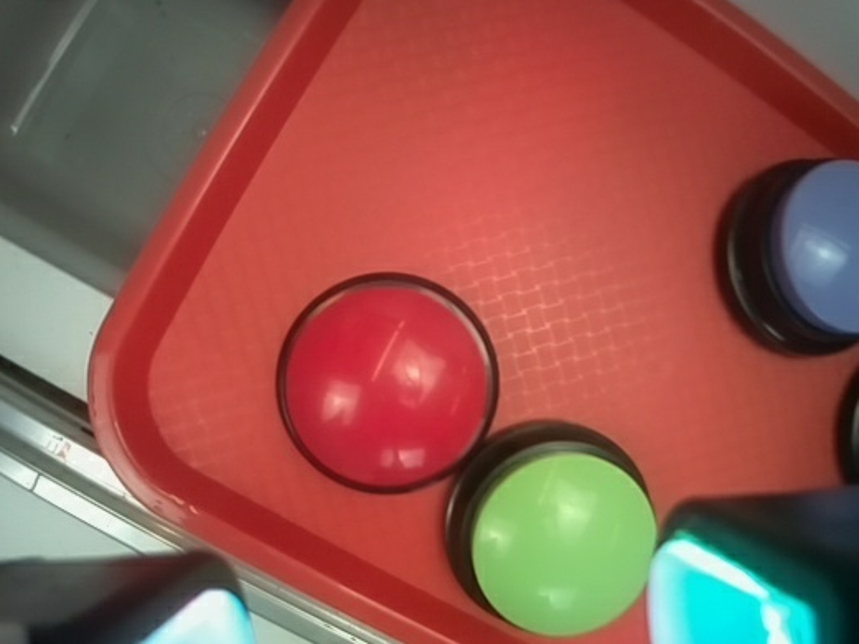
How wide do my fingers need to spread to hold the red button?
Somewhere near 7.7 centimeters.
